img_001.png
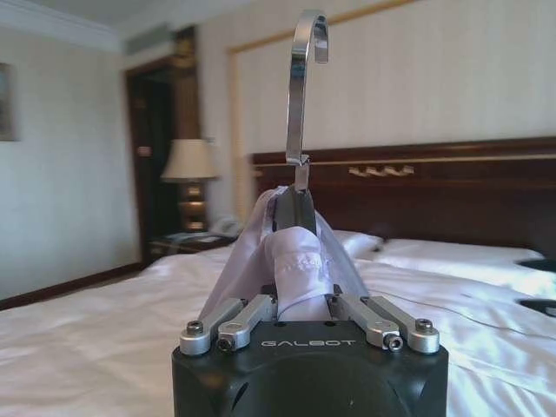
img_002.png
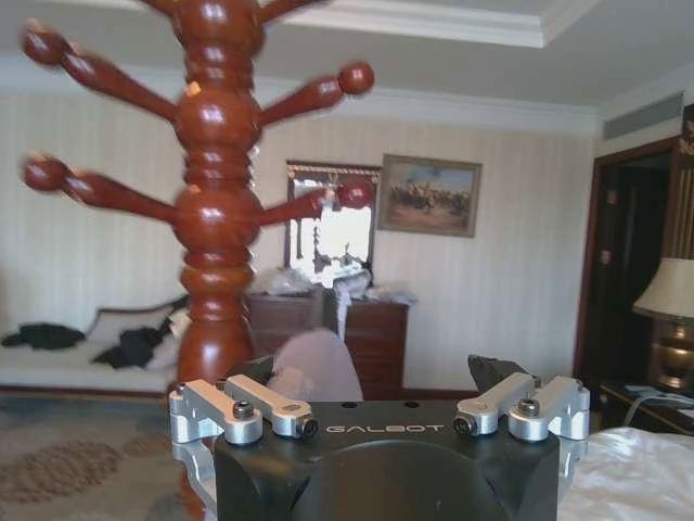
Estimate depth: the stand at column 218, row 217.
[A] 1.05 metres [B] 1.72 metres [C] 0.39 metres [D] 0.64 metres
C
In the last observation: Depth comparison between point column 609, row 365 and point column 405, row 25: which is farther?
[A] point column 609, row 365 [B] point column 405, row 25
A
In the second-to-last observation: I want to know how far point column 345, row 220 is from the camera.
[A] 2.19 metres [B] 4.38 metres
A
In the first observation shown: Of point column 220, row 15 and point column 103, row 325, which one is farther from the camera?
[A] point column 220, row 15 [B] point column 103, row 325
A
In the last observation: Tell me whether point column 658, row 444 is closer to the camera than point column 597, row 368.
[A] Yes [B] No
A
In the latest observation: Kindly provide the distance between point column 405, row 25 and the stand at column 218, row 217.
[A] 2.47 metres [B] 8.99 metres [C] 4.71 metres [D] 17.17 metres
A
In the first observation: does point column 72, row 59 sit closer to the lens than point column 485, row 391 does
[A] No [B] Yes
A
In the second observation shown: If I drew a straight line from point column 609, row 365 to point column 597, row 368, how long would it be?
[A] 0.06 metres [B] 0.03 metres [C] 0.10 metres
C
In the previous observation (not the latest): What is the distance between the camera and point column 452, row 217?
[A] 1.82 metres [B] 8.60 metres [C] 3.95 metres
A
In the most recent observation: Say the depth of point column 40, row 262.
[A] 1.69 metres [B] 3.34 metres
B
